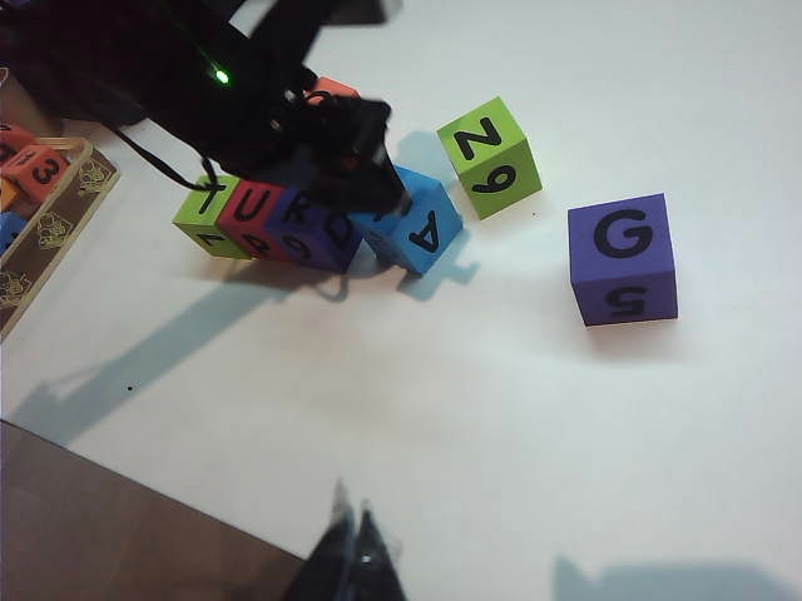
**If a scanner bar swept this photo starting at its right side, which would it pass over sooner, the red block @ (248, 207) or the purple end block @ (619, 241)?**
the purple end block

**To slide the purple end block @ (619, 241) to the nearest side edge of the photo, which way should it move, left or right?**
right

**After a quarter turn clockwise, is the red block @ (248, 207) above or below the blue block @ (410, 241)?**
above

